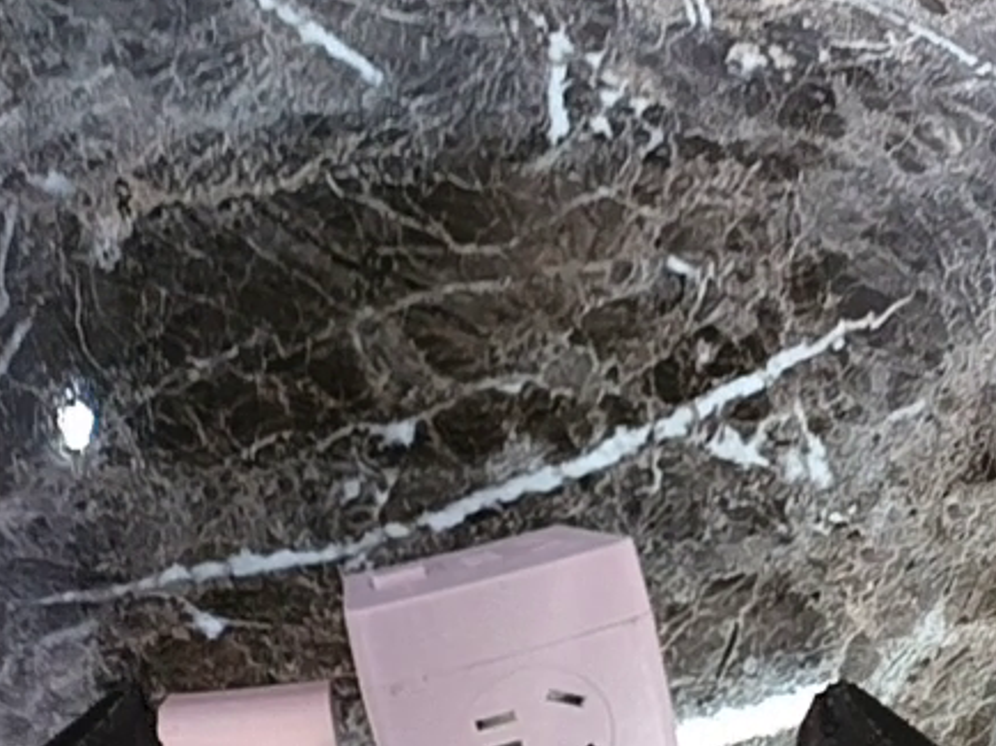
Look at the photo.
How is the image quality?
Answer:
Slightly soft, with bright glare spots.
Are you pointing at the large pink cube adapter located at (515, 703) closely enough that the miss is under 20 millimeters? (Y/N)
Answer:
N
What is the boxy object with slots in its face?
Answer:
It looks like a pink plug adapter or power socket.
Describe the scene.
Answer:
A dark brown, marble-like surface with pale veins fills most of the view. A boxy pink item with slots in its face sits at the bottom, with a smaller pink piece to its left. Dark shapes show at both bottom corners, and there are bright reflections on the surface.
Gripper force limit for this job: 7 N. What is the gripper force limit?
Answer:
7 N.
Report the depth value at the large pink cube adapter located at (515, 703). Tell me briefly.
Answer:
Approximately 138 millimeters.
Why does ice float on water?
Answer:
Ice is less dense than liquid water.
